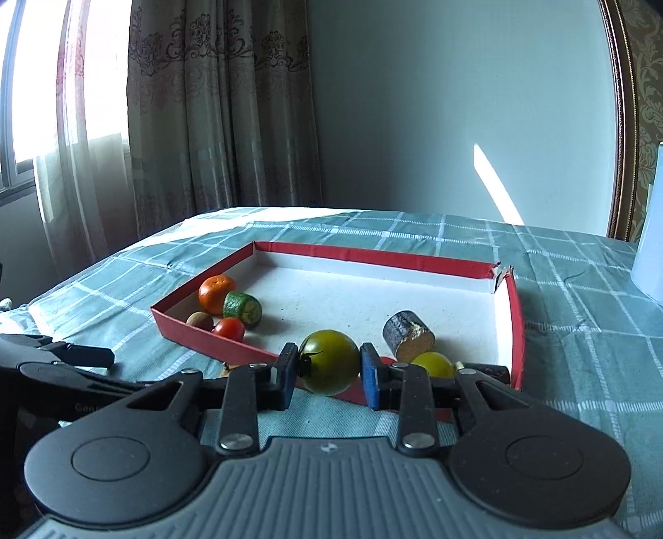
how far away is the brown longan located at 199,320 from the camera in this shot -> roughly 26.6 cm
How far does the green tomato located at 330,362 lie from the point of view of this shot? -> roughly 12.3 cm
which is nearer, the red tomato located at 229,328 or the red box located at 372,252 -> the red tomato
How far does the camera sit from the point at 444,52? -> roughly 85.8 cm
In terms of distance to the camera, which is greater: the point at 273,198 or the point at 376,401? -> the point at 273,198
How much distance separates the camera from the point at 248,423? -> roughly 6.3 cm
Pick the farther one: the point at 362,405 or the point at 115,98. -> the point at 115,98
